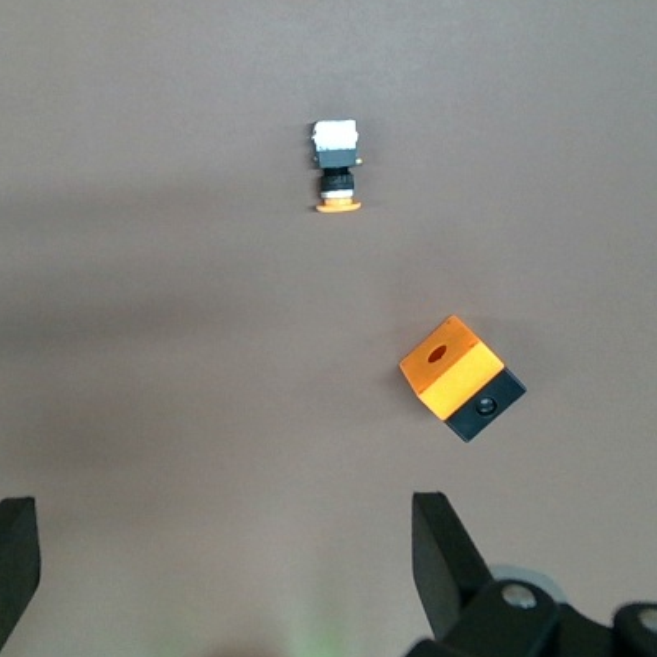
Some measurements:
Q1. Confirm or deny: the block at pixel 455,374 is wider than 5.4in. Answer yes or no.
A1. No.

